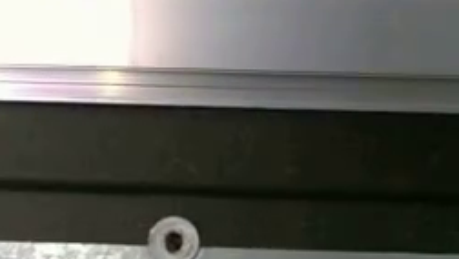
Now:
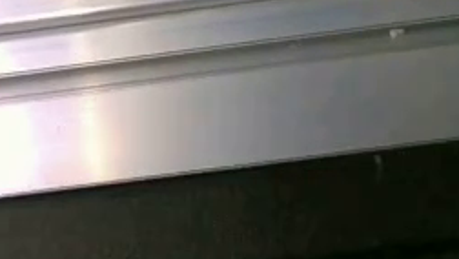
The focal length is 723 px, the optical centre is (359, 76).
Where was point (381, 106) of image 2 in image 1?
out of view
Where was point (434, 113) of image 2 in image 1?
out of view
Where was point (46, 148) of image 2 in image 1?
[162, 28]
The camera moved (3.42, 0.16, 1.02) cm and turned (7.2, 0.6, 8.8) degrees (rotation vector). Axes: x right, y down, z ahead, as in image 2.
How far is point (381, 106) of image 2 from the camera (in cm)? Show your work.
In image 1: out of view, so can't triangulate
Estimated depth ≈ 24.4 cm
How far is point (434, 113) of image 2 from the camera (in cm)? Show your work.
In image 1: out of view, so can't triangulate
Estimated depth ≈ 24.4 cm
